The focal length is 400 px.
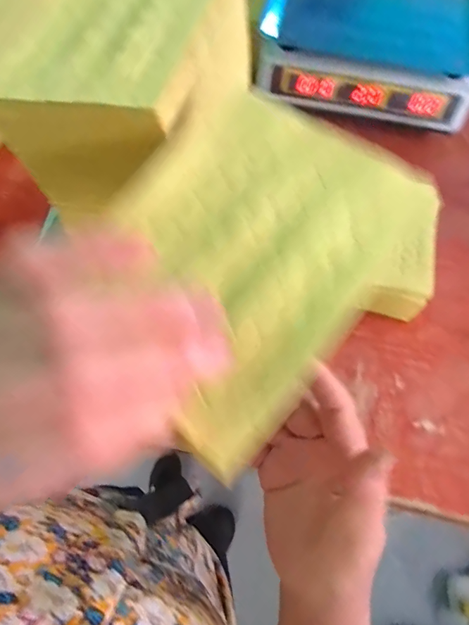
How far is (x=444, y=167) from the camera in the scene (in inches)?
24.34

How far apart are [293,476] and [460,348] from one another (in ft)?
1.140

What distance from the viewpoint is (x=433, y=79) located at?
0.568 meters

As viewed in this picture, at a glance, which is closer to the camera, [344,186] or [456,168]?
[344,186]

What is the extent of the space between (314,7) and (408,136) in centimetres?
23.9

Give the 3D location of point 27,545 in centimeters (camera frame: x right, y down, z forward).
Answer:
(-12.2, 13.7, 23.6)

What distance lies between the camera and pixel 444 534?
3.619ft

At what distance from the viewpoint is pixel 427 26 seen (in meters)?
0.594

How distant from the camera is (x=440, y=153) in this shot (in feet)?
2.067

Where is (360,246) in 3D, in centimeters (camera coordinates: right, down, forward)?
(5.7, -3.0, 18.1)

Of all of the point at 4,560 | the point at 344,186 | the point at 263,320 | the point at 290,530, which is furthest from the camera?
the point at 290,530

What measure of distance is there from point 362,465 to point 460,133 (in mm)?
652

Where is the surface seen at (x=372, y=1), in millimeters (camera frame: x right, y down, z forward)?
(211, -474, 609)

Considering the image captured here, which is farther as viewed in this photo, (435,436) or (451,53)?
(451,53)

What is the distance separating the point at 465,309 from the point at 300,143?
43.1 centimetres

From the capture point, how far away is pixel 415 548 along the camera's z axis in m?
1.116

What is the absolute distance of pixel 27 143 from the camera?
239mm

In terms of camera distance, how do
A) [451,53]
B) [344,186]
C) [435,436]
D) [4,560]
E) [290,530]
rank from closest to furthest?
[344,186] < [4,560] < [290,530] < [435,436] < [451,53]

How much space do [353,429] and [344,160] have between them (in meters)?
0.156

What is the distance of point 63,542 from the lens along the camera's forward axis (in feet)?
0.832

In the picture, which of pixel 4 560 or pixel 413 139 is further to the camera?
pixel 413 139

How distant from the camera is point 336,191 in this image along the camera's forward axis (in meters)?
0.193

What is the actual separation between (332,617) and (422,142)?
64.6 cm
